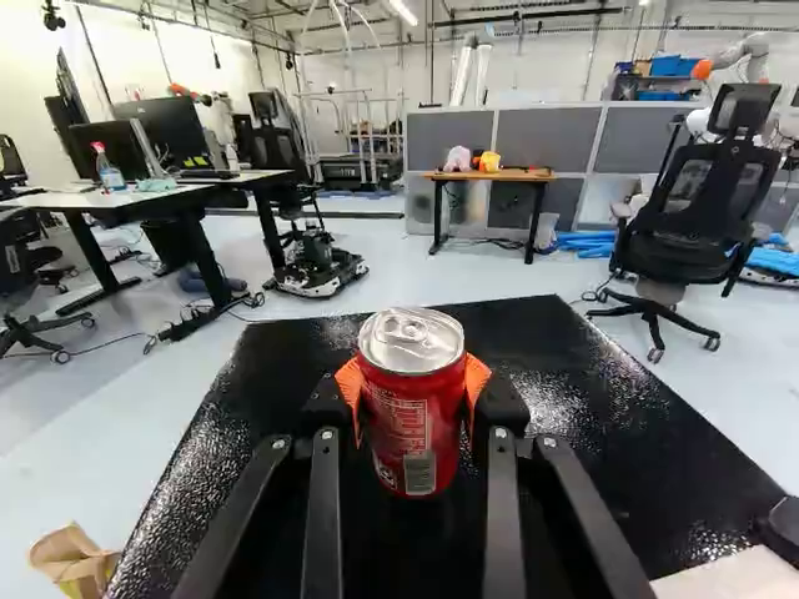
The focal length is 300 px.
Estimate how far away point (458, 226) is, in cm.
307.1
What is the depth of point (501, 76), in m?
6.012
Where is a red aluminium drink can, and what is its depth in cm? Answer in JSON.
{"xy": [412, 356], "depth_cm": 13.8}
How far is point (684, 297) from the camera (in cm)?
207.2
